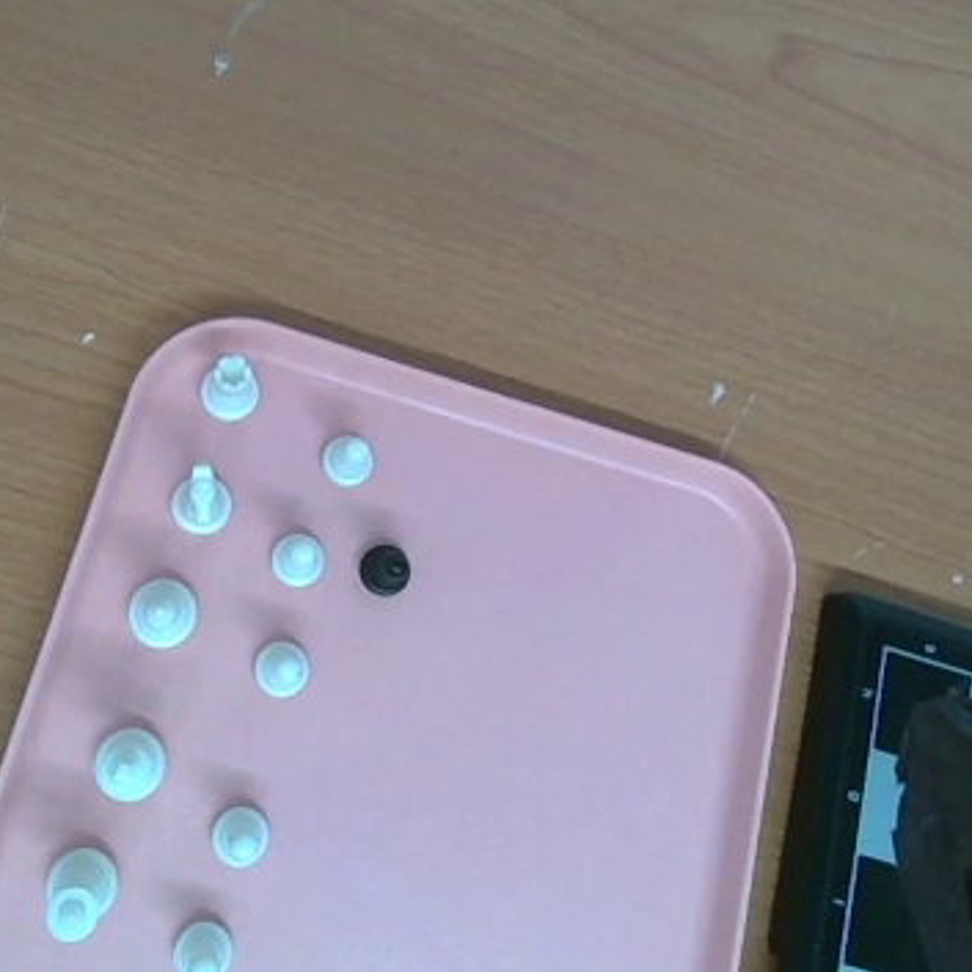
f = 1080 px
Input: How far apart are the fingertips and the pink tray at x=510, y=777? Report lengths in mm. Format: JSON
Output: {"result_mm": 249}
